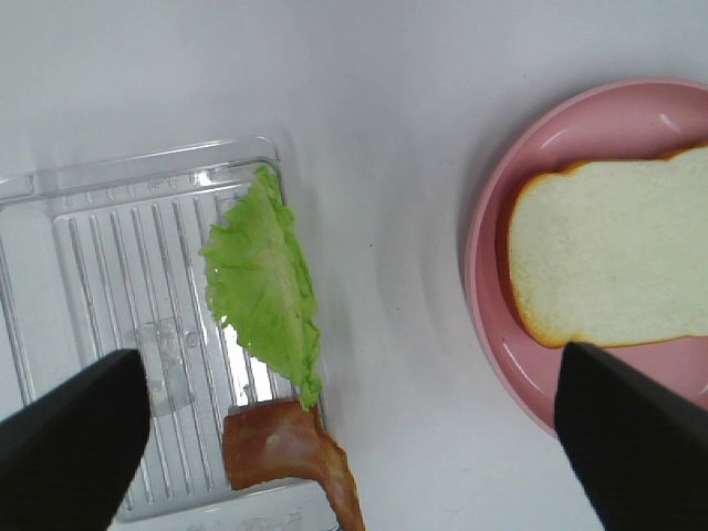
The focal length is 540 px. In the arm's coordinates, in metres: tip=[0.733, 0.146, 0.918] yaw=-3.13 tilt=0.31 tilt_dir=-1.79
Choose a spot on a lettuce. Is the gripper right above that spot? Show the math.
Lettuce: pixel (259, 282)
Spot straight below the gripper: (320, 277)
Error right in the picture ≈ -0.033 m
Error up in the picture ≈ -0.001 m
Picture right, in the arm's axes = (cos(yaw), sin(yaw)) = (cos(-3.13), sin(-3.13)) = (-1.000, -0.012)
Picture up, in the arm's axes = (-sin(yaw), cos(yaw)) = (0.012, -1.000)
Move = error right × picture right + error up × picture up = -0.033 × (-1.000, -0.012) + (-0.001) × (0.012, -1.000) = (0.033, 0.001) m
New position = tip + move = (0.733, 0.146) + (0.033, 0.001) = (0.766, 0.147) m
Distance to move = √(0.033² + 0.001²) = 0.033 m
Lined up (within 0.02 m)? 0.033 ≥ 0.02, so no
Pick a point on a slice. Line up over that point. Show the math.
Slice: pixel (608, 242)
Spot straight below the gripper: (320, 277)
Error right in the picture ≈ 0.151 m
Error up in the picture ≈ 0.023 m
Picture right, in the arm's axes = (cos(yaw), sin(yaw)) = (cos(-3.13), sin(-3.13)) = (-1.000, -0.012)
Picture up, in the arm's axes = (-sin(yaw), cos(yaw)) = (0.012, -1.000)
Move = error right × picture right + error up × picture up = 0.151 × (-1.000, -0.012) + 0.023 × (0.012, -1.000) = (-0.151, -0.025) m
New position = tip + move = (0.733, 0.146) + (-0.151, -0.025) = (0.582, 0.121) m
Distance to move = √((-0.151)² + (-0.025)²) = 0.153 m
Lined up to begin with (within 0.02 m)? 0.153 ≥ 0.02, so no
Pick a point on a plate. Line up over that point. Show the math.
Plate: pixel (645, 116)
Spot straight below the gripper: (320, 277)
Error right in the picture ≈ 0.179 m
Error up in the picture ≈ 0.093 m
Picture right, in the arm's axes = (cos(yaw), sin(yaw)) = (cos(-3.13), sin(-3.13)) = (-1.000, -0.012)
Picture up, in the arm's axes = (-sin(yaw), cos(yaw)) = (0.012, -1.000)
Move = error right × picture right + error up × picture up = 0.179 × (-1.000, -0.012) + 0.093 × (0.012, -1.000) = (-0.178, -0.095) m
New position = tip + move = (0.733, 0.146) + (-0.178, -0.095) = (0.555, 0.051) m
Distance to move = √((-0.178)² + (-0.095)²) = 0.202 m
Lined up to begin with (within 0.02 m)? 0.202 ≥ 0.02, so no
